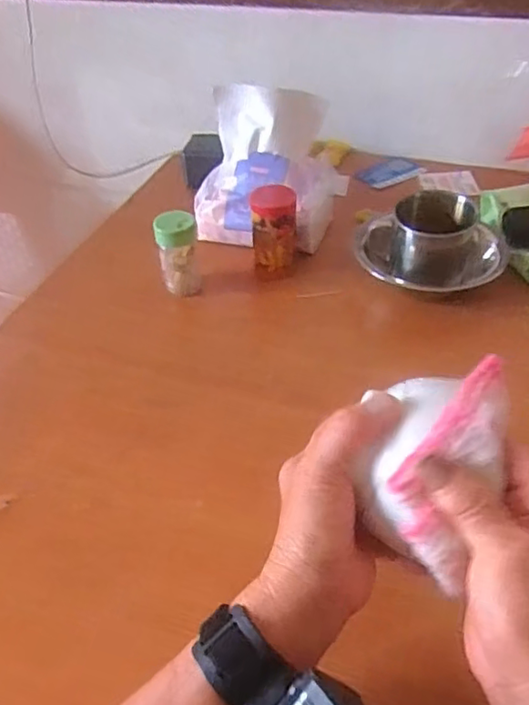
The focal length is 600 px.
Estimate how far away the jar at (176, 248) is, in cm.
63.0
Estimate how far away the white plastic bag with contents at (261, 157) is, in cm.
67.2
